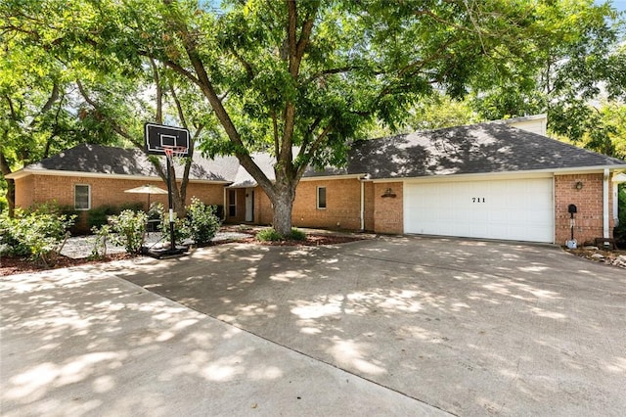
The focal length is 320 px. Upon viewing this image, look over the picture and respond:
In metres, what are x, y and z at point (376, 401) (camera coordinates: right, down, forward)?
(0.49, 1.50, 2.50)

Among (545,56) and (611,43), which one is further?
(611,43)

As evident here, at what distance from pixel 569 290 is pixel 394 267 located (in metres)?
3.11

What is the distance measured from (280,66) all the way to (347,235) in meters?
7.45

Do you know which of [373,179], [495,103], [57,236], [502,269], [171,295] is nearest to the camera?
[171,295]

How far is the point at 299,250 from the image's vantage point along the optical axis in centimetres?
984

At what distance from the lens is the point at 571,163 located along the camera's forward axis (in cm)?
983

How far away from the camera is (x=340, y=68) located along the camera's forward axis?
1131cm

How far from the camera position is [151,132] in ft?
31.0

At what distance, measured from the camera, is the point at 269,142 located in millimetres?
13680

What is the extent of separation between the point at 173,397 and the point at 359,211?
516 inches

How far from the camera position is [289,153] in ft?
37.8

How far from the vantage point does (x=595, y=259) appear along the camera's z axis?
8.10m

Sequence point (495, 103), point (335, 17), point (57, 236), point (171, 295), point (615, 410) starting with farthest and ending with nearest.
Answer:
1. point (495, 103)
2. point (335, 17)
3. point (57, 236)
4. point (171, 295)
5. point (615, 410)

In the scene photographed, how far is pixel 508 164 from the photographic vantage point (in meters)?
11.0

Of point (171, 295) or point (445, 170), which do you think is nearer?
point (171, 295)

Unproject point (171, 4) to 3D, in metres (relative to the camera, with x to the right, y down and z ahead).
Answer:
(-3.63, -5.24, 8.26)

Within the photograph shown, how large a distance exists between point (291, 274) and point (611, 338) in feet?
16.2

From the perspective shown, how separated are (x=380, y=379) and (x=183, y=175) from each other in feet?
53.9

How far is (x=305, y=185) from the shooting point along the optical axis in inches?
679

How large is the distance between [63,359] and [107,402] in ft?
3.74

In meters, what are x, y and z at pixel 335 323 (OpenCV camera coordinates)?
(0.28, 1.47, 4.10)

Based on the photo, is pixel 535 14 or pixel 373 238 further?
pixel 373 238
